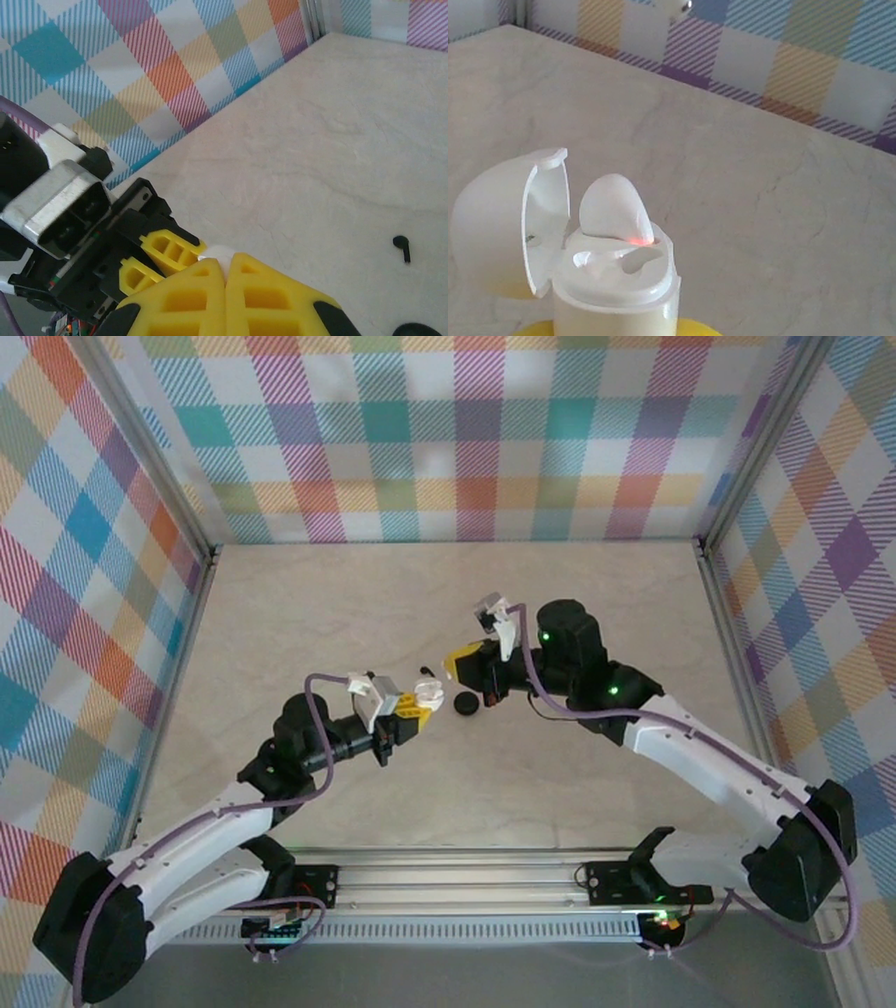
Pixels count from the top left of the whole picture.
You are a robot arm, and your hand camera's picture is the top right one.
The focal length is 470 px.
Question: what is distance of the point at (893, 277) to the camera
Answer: 44.6 cm.

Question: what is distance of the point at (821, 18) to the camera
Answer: 69.2 cm.

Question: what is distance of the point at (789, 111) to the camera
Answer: 76.7 cm.

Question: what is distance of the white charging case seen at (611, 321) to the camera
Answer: 6.7 cm.

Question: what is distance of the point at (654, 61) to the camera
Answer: 82.2 cm.

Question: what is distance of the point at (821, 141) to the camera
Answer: 64.7 cm.

